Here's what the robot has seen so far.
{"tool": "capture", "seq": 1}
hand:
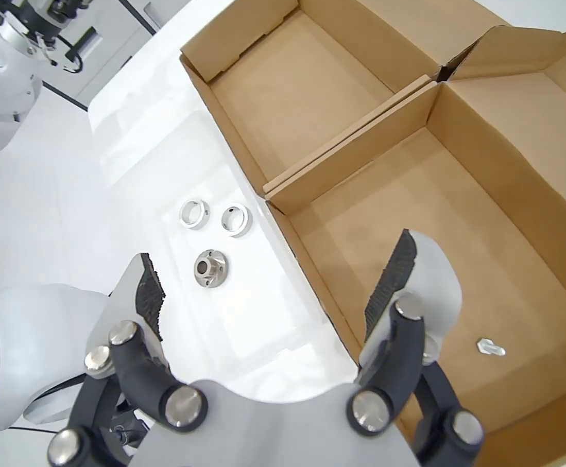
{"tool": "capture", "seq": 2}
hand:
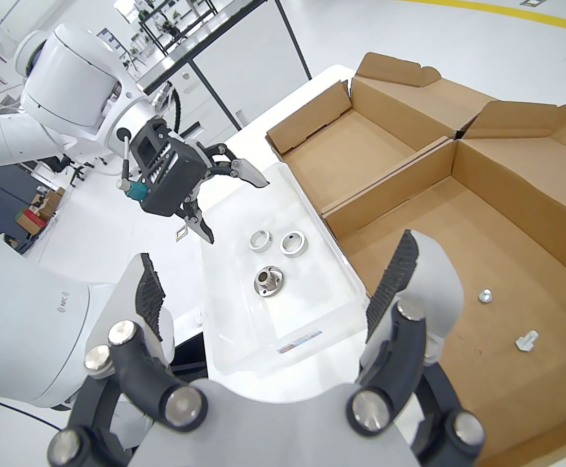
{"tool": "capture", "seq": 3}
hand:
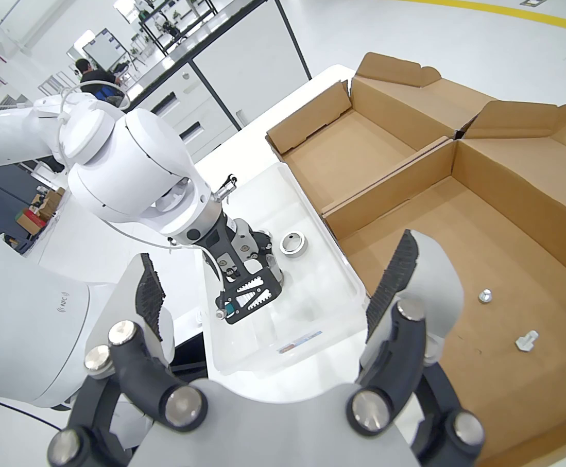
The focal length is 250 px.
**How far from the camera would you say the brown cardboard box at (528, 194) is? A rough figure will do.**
26 cm

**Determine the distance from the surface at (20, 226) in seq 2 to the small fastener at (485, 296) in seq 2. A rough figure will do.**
490 cm

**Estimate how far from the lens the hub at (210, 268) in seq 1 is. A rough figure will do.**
34 cm

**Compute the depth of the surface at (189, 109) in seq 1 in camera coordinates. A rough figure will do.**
46 cm

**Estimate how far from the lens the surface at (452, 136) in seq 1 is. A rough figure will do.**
26 cm

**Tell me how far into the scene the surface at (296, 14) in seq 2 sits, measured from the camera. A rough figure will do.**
342 cm

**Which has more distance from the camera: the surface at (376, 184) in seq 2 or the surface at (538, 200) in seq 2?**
the surface at (376, 184) in seq 2

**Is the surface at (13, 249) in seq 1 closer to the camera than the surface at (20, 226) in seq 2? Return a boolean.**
true

